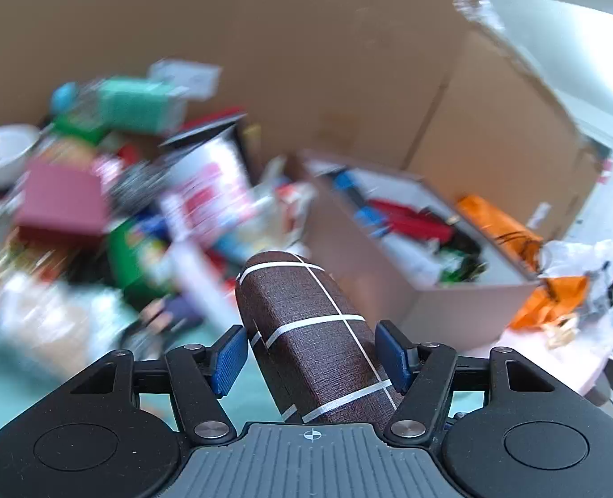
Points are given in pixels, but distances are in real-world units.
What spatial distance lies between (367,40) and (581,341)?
76.8 centimetres

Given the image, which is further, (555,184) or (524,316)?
(555,184)

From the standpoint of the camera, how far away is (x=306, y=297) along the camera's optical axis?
0.147 m

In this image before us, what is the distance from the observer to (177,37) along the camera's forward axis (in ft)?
1.049

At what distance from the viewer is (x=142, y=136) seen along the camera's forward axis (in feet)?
1.140

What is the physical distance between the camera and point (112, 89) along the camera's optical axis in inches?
11.22

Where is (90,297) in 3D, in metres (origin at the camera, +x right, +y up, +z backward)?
(-0.168, -0.037, -0.219)

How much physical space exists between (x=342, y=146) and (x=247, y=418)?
0.410 metres

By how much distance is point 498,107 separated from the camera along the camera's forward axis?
558mm

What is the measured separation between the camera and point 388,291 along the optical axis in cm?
29.5

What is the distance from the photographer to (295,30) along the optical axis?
36.6 centimetres

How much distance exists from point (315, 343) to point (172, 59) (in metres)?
0.374

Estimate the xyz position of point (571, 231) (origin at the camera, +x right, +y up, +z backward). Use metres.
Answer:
(1.091, 0.077, -1.065)

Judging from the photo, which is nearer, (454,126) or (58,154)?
(58,154)

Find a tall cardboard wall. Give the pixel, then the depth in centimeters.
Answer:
[297,39], 37.3 centimeters

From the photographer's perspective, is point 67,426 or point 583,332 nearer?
point 67,426

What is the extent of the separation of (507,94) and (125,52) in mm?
678

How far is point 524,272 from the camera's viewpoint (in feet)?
1.339
